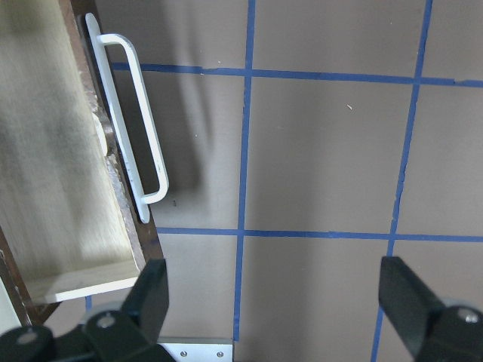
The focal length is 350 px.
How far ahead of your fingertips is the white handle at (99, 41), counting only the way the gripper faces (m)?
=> 0.19m
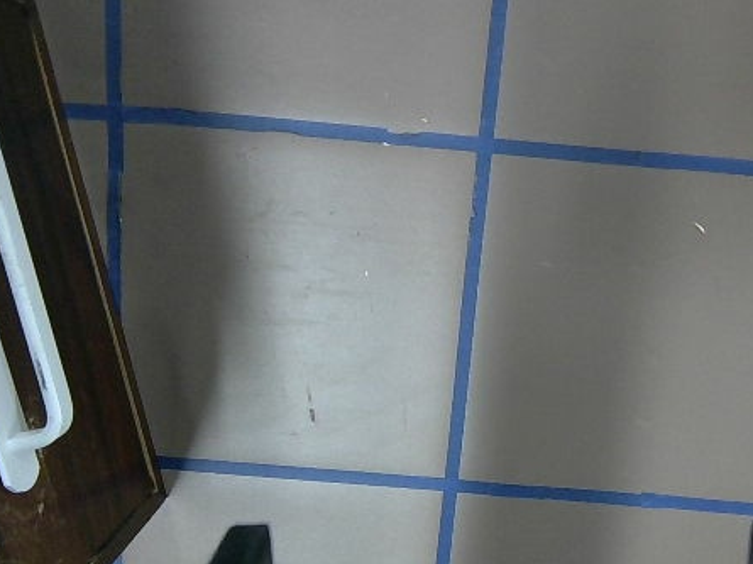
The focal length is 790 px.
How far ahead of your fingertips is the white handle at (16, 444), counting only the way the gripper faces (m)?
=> 0.21m
